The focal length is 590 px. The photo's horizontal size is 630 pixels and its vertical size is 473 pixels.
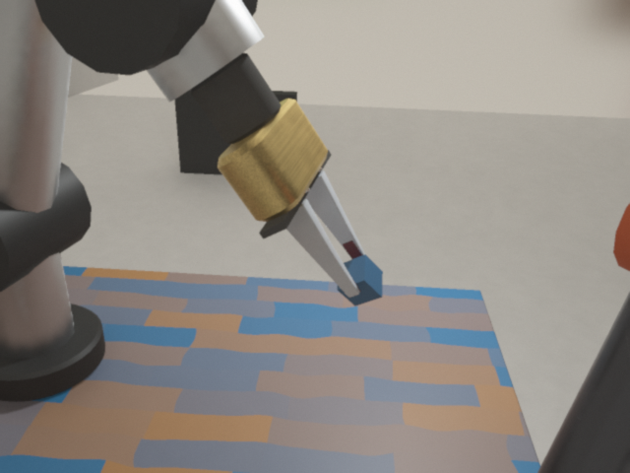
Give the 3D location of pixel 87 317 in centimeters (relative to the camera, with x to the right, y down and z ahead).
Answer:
(-26.3, 9.4, 68.2)

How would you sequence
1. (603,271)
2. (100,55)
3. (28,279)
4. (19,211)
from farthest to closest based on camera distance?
(603,271), (28,279), (19,211), (100,55)

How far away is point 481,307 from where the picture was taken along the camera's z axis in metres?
0.79

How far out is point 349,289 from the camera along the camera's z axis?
466 mm

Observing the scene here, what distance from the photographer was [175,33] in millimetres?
348

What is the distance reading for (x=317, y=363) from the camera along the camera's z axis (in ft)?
2.22

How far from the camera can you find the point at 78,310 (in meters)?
0.69

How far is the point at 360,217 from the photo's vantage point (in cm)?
289.8

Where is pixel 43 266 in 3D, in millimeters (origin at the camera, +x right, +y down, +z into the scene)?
(-270, 30, 589)

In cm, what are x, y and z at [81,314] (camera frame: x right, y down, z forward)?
(-27.2, 9.1, 68.7)

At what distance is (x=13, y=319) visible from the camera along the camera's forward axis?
0.59 metres

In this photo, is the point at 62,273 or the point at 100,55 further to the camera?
the point at 62,273

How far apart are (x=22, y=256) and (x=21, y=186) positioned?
2.55 inches

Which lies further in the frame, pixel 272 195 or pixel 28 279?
pixel 28 279

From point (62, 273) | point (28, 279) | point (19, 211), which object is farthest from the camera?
point (62, 273)

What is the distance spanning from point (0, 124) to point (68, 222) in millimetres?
129

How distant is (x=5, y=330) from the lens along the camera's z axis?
1.964ft

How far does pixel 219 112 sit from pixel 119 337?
0.40 metres

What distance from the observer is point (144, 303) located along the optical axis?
30.52 inches

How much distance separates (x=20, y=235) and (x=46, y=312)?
0.348 feet

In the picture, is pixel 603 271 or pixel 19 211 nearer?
pixel 19 211

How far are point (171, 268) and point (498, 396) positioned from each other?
1936 millimetres

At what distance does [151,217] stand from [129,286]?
209.6 cm
